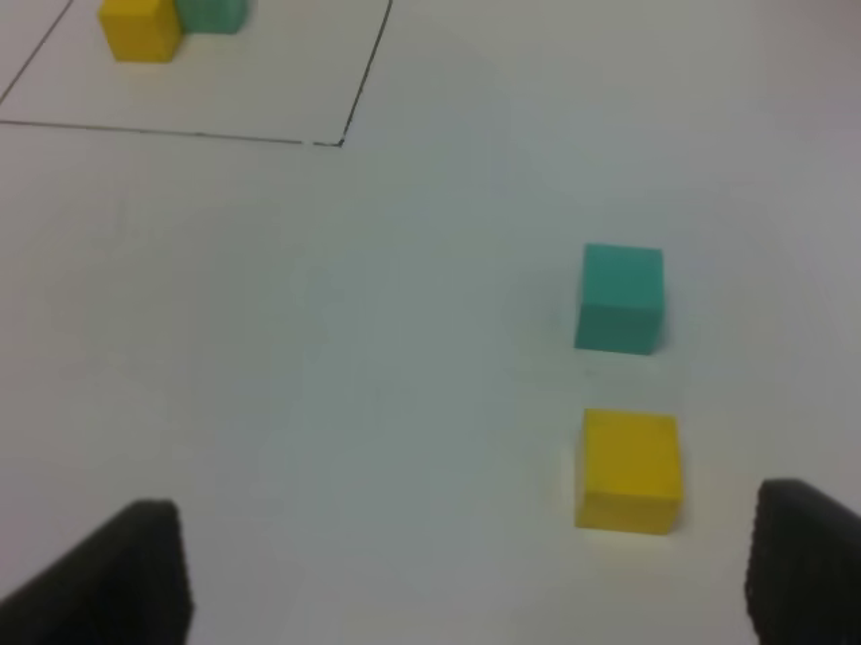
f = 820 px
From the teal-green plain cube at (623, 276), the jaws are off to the left as seen in the photo.
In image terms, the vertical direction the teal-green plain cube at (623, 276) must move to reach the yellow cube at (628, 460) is down.
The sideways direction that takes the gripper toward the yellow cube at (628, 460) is right.
